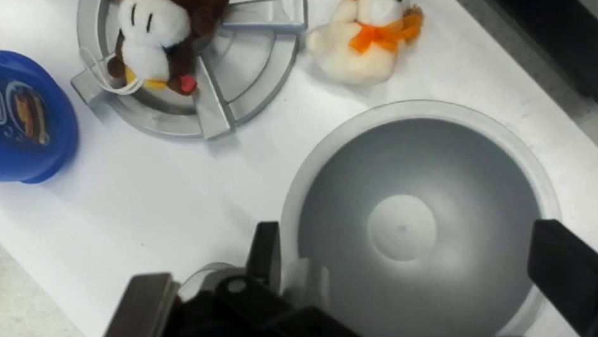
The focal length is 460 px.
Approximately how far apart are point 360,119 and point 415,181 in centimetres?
6.2

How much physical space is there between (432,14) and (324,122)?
0.322ft

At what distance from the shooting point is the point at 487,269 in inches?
11.96

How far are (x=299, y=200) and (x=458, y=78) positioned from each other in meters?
0.13

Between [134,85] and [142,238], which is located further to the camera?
[142,238]

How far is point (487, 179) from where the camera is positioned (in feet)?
0.98

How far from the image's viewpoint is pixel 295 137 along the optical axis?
0.30m

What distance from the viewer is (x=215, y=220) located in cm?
30.8

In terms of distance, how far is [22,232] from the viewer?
0.33 meters

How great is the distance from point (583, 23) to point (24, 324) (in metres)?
1.10

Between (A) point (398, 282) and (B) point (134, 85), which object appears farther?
(A) point (398, 282)

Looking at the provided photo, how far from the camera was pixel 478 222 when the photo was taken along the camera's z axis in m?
0.31

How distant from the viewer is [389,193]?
0.32 m

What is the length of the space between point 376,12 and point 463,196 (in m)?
0.13

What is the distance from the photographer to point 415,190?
317 millimetres

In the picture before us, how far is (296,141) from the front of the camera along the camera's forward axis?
0.30m

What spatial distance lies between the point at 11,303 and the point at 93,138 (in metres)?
0.77

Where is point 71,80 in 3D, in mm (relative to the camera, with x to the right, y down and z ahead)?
(-136, -52, 290)

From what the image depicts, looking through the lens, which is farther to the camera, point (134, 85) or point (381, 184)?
point (381, 184)

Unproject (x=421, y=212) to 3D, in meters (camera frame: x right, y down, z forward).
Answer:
(0.086, 0.031, 0.320)

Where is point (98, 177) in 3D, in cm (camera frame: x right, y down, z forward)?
(-13.4, 0.6, 31.8)
